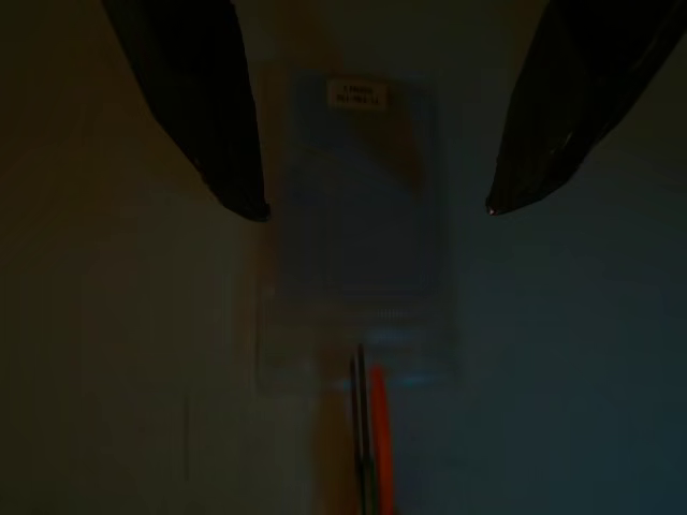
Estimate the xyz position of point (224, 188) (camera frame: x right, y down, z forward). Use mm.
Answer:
(-25, -16, 88)

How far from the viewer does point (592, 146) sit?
0.252 ft

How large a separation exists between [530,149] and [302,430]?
0.089 metres

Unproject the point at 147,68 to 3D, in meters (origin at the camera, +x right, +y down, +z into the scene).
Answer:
(-0.030, -0.030, 0.064)

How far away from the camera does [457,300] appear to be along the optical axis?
4.84 inches

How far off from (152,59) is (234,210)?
4.0 centimetres

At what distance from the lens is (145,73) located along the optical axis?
0.065 meters

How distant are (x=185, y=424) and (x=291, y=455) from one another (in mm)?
30

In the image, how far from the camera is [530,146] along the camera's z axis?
0.284 ft

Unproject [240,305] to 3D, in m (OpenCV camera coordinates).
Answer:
(-0.029, 0.011, 0.119)

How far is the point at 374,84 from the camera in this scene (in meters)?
0.134

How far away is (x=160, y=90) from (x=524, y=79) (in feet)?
0.231

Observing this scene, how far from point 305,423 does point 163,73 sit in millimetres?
89

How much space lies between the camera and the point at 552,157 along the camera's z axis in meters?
0.080

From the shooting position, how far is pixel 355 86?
0.437 feet

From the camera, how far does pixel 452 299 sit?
123 mm

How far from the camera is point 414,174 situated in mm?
130
